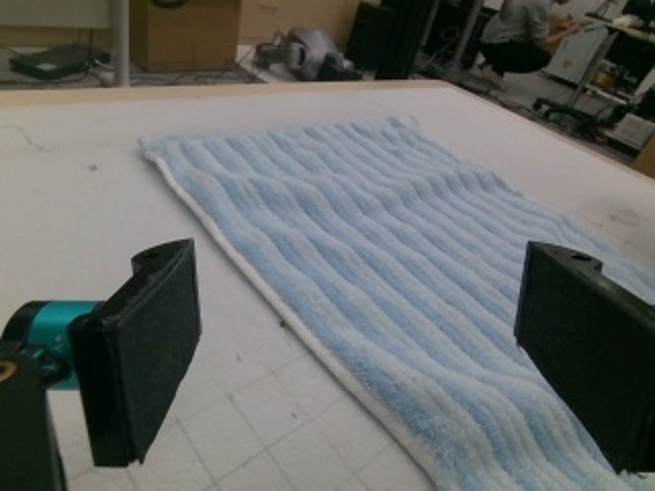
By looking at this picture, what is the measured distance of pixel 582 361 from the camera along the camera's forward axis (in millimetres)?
80

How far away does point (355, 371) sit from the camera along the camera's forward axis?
7.25 inches

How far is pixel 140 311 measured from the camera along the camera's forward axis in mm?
72

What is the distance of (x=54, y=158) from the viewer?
0.26 meters

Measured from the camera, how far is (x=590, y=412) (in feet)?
0.25

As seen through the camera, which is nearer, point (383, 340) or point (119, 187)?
point (383, 340)

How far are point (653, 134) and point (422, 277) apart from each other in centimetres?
315.2

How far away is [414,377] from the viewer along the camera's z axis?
7.45 inches

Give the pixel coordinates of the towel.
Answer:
(373, 246)

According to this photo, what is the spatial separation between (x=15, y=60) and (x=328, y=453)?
232.0 cm

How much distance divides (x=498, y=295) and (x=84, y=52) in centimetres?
235.4

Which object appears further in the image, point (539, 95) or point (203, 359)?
point (539, 95)

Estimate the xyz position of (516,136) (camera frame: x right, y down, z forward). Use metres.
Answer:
(0.221, -0.128, 0.523)

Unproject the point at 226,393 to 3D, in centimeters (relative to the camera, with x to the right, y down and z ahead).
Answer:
(-3.7, 5.4, 16.1)

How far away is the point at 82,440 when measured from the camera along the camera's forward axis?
0.443ft

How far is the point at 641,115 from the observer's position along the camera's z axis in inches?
120.45

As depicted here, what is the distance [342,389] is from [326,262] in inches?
3.10

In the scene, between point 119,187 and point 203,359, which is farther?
point 119,187
